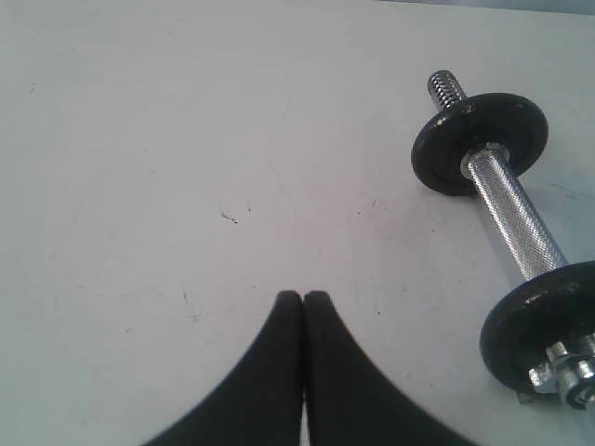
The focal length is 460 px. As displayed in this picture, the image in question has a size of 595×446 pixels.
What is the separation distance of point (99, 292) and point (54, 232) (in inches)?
2.38

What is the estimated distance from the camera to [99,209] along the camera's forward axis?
12.71 inches

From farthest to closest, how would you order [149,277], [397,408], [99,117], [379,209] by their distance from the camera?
[99,117]
[379,209]
[149,277]
[397,408]

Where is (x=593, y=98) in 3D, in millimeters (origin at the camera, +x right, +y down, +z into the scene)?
(312, -109, 484)

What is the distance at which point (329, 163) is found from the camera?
377 millimetres

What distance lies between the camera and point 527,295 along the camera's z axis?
20.3 cm

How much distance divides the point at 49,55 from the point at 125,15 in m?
0.124

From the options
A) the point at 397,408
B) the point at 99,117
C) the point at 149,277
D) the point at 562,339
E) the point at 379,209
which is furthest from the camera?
the point at 99,117

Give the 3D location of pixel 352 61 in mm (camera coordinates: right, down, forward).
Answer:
(64, -159, 517)

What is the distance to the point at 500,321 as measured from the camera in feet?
0.689

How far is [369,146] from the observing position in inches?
15.71

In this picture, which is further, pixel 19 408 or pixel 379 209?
pixel 379 209

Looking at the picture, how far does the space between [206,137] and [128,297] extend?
0.163 m

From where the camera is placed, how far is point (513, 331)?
0.209 m

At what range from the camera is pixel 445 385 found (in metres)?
0.248

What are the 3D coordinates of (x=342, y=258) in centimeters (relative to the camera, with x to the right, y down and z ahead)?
(3.1, 3.7, 30.1)

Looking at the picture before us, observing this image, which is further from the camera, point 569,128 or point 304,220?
point 569,128

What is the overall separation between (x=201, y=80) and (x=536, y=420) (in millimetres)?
395

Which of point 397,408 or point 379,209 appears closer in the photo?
point 397,408

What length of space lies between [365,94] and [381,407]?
426 millimetres

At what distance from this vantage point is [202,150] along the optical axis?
0.378 m

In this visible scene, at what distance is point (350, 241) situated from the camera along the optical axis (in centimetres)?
31.3

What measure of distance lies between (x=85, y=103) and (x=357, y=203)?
0.264 m
